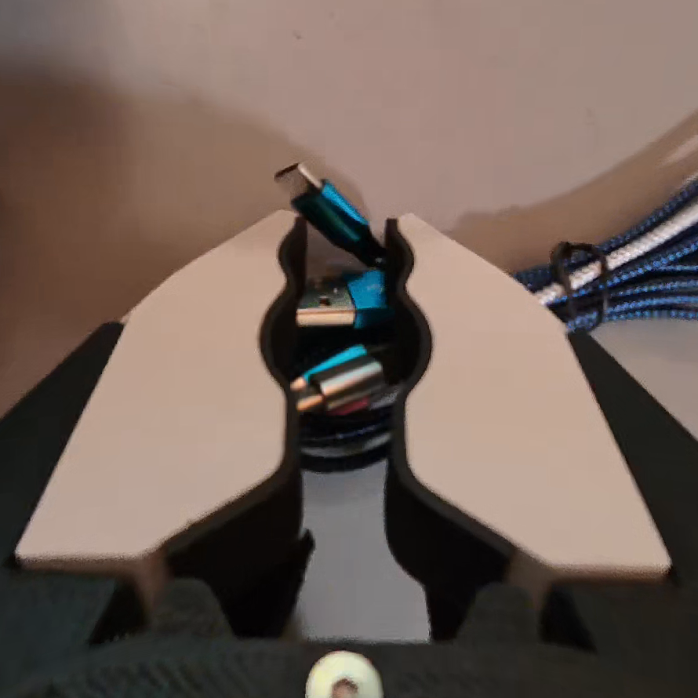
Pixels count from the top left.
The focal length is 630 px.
The spot at pixel x=518, y=333 is at a depth of 9.6 cm.
Comparing how far the spot at pixel x=408, y=112 and the spot at pixel x=61, y=496 are from the camera, the farther is the spot at pixel x=408, y=112.
The distance of the spot at pixel x=35, y=34 from the spot at pixel x=408, y=112 is about 8.7 cm.
Looking through the camera, the spot at pixel x=68, y=121 is about 13.2 cm away.
The camera depth at the spot at pixel x=303, y=59 is 14.5 cm.
The estimated depth of the spot at pixel x=236, y=675 from the camera is 5.6 cm.
